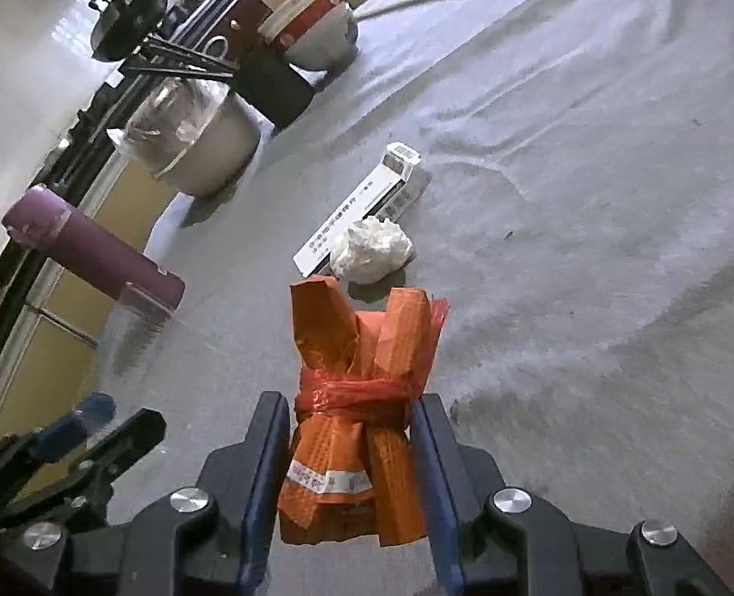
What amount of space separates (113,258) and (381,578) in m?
0.443

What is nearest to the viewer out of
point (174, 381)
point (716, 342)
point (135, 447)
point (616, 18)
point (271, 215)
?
point (716, 342)

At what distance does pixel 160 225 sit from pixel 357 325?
724 millimetres

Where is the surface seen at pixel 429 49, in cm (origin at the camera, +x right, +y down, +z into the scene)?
(6.7, -25.6, 46.9)

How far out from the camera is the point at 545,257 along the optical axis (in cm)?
25.2

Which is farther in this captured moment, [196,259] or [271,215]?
[196,259]

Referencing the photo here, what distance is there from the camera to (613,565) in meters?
0.068

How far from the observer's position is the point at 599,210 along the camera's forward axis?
24.1 centimetres

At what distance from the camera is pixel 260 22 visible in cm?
116.6

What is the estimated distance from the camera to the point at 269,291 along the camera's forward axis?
42.4 cm

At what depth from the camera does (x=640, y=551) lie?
66mm

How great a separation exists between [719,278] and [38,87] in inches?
65.49

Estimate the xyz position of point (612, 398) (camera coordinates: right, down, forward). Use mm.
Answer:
(103, 43, 188)

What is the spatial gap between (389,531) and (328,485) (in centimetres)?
1.8

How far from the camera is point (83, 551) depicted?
0.067 m

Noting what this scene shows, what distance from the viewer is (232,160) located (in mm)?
629

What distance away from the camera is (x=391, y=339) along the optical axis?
5.00 inches

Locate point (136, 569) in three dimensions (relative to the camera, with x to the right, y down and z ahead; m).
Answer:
(-0.034, 0.041, 0.061)

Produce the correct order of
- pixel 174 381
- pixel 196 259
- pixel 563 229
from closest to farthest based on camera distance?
pixel 563 229 < pixel 174 381 < pixel 196 259

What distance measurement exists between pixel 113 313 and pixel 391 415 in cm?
69.1

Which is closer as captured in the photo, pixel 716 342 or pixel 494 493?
pixel 494 493

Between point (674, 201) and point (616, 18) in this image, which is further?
point (616, 18)

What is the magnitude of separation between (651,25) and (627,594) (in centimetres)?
35.8
